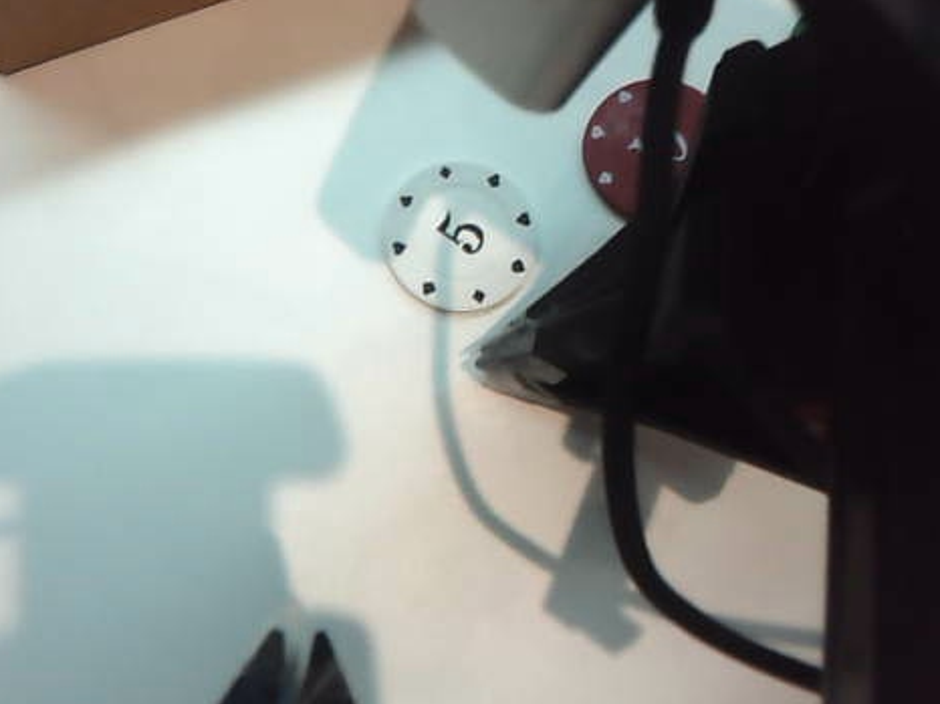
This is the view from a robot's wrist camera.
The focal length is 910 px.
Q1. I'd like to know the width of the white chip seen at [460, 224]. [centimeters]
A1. 3.8 cm

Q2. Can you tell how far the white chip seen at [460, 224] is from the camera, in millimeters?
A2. 230 mm

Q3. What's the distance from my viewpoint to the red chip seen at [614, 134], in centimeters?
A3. 23.6 cm

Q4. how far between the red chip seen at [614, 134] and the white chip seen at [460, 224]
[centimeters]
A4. 4.7 cm

